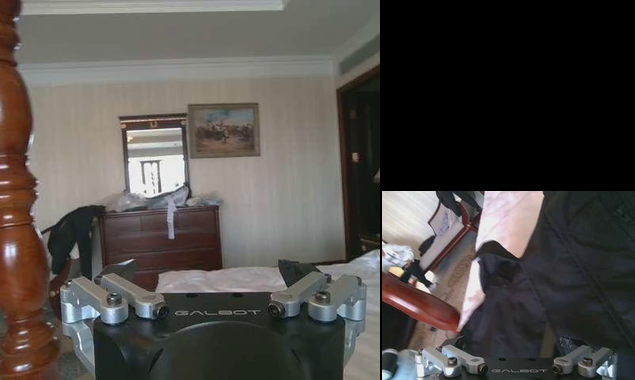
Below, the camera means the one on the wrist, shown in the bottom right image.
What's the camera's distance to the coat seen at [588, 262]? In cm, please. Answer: 25.5 centimeters
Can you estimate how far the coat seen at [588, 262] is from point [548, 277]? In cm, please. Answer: 5.3 centimeters
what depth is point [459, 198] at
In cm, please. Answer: 264.1 centimeters
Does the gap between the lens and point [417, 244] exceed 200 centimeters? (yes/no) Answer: Yes
